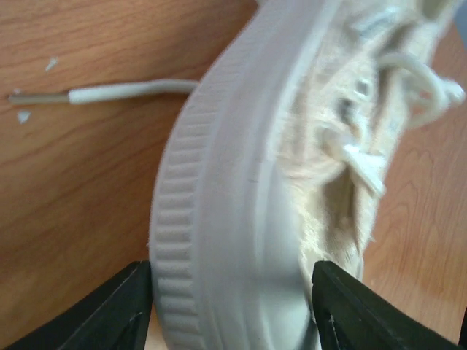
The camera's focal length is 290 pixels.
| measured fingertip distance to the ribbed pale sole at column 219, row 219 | 26 mm |
